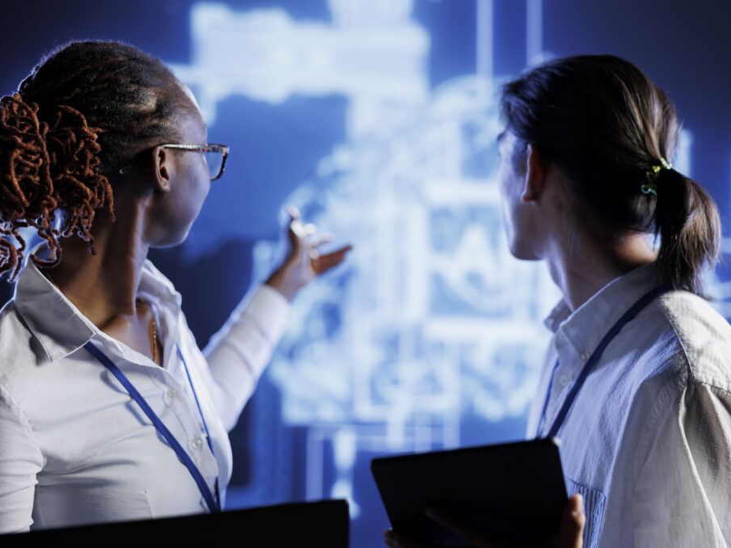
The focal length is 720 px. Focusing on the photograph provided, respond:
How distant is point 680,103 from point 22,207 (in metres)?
2.06

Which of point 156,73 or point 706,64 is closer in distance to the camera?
point 156,73

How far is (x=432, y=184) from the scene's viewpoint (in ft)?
7.21

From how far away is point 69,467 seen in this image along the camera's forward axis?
108cm

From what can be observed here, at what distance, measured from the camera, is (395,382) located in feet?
7.08

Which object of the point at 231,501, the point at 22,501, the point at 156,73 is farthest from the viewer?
the point at 231,501

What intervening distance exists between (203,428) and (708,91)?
1987 millimetres

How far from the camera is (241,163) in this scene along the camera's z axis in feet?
6.95

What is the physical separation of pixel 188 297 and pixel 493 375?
95 centimetres

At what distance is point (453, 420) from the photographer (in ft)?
7.17

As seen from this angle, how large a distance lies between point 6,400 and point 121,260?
0.31 meters

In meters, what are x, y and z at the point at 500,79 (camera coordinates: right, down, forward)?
(0.42, -0.61, 2.24)

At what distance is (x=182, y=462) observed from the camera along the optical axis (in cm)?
120

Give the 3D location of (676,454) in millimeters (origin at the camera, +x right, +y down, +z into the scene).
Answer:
(419, 243, 969)

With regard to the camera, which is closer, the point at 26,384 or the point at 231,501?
the point at 26,384

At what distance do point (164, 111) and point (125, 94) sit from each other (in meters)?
0.07

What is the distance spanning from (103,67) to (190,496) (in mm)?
711

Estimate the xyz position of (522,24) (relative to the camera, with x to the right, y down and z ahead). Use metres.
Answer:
(0.49, -0.78, 2.26)

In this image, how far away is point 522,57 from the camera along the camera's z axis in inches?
88.8

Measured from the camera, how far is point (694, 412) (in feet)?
3.22

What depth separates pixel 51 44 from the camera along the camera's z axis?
2019 mm

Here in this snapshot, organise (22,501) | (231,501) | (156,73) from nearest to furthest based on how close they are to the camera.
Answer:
(22,501), (156,73), (231,501)
